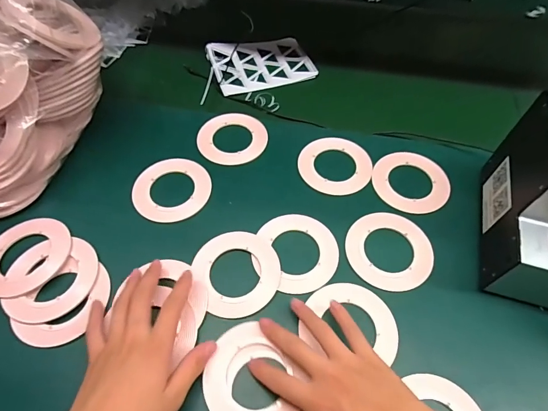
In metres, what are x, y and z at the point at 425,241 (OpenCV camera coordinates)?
(0.185, 0.044, 0.437)

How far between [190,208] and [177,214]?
18 mm

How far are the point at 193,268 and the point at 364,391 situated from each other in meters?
0.222

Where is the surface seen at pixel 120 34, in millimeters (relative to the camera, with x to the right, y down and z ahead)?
(-262, -292, 610)

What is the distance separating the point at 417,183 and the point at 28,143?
19.24 inches

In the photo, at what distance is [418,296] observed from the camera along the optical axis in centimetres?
40.3

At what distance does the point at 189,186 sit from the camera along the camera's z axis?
48.0 centimetres

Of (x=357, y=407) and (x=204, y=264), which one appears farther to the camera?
(x=204, y=264)

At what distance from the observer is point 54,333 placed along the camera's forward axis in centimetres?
37.7

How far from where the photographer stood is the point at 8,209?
17.40 inches

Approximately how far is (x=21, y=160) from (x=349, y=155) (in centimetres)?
41.5

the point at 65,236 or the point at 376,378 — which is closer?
the point at 376,378

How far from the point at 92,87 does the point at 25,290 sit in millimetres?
269

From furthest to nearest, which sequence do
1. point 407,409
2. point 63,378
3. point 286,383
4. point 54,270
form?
point 54,270, point 63,378, point 286,383, point 407,409

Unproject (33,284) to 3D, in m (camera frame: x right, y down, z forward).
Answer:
(-0.269, 0.089, 0.401)

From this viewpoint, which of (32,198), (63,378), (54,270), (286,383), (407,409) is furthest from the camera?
(32,198)

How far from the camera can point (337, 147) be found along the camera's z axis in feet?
1.702

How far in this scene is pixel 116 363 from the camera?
313 millimetres

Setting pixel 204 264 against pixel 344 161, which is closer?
pixel 204 264

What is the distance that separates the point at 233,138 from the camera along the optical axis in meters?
0.528

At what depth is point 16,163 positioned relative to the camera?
0.414 meters

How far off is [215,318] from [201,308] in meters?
0.019

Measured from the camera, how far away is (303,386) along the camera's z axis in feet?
1.033
